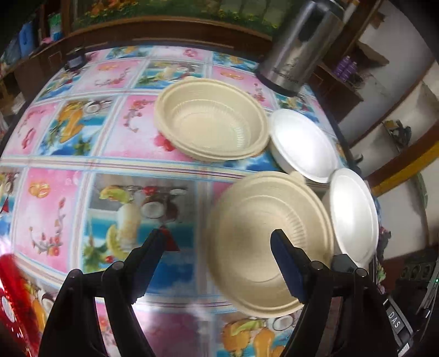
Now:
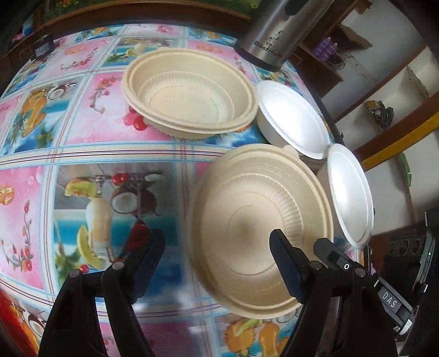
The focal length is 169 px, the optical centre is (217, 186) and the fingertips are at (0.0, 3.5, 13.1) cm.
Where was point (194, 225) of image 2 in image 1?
[209, 234]
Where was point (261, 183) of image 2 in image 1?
[271, 204]
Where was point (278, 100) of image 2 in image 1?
[290, 127]
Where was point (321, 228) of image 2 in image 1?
[323, 245]
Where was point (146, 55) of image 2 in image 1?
[176, 83]
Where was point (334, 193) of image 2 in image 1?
[334, 215]
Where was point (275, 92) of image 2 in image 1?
[289, 119]
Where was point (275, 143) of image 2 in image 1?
[285, 168]
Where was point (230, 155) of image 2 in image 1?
[245, 179]
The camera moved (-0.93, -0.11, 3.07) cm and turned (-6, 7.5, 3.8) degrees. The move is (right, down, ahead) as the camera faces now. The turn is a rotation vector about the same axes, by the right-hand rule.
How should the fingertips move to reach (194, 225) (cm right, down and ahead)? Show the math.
Match in image 1: (209, 234)
Lens distortion: small
Corrected for the turn = (209, 234) rotated by (6, -7.5, -3.8) degrees = (190, 217)
Disparity in y = 217 − 225 = -8 px, too small to triangulate
Estimated depth ≈ 11.0 cm
Right of the camera ≈ -1.5 cm
Down from the camera ≈ 2.7 cm
Offset = (right, down, depth) − fingertips = (-1.5, 2.7, 11.0) − (0.0, 3.5, 13.1) = (-1.5, -0.8, -2.1) cm
Would the fingertips close on that exact spot? maybe
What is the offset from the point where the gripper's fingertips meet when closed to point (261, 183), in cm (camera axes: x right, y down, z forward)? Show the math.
Match in image 1: (271, 204)
Lens distortion: too large to triangulate
Estimated depth ≈ 16.6 cm
Right of the camera = (x − centre x) × depth / focal length = (261 − 217) × 16.6 / 169 = 4.3 cm
Down from the camera = (y − centre y) × depth / focal length = (183 − 186) × 16.6 / 169 = -0.3 cm
Offset = (right, down, depth) − fingertips = (4.3, -0.3, 16.6) − (0.0, 3.5, 13.1) = (4.3, -3.8, 3.5) cm
Would the fingertips close on that exact spot? no
